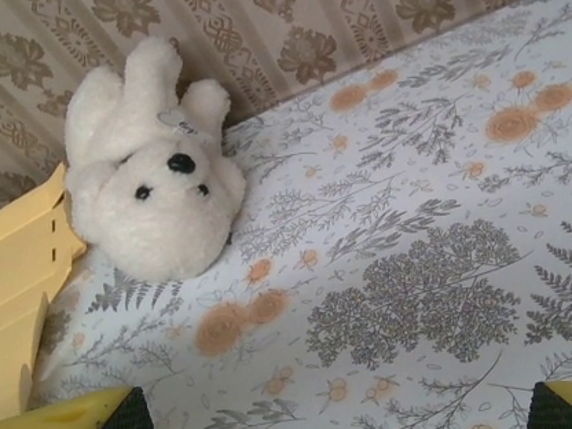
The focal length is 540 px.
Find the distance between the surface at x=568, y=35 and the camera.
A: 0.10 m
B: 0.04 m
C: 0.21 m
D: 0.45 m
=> D
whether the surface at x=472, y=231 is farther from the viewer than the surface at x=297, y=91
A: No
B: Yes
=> A
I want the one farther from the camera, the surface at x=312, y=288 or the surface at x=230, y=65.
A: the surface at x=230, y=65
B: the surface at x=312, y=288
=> A
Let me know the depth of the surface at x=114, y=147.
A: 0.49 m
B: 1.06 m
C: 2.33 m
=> A
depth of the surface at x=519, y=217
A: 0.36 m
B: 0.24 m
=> A
